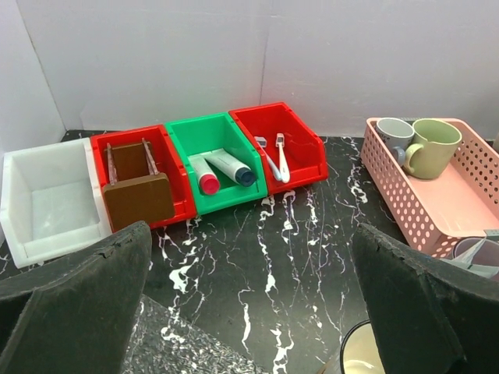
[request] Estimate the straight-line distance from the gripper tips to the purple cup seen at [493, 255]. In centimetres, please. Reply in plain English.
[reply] The purple cup seen at [493, 255] is located 39.0 cm from the end effector's fingertips.
